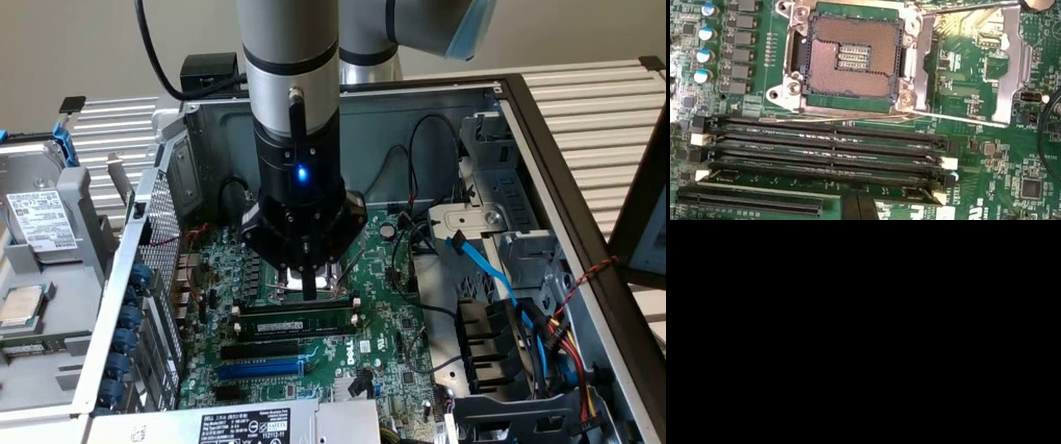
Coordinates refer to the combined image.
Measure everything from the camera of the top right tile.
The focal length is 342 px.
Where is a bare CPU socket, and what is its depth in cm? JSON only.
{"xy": [850, 60], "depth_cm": 21.7}
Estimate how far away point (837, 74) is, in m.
0.215
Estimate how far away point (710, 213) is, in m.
0.216
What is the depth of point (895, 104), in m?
0.214
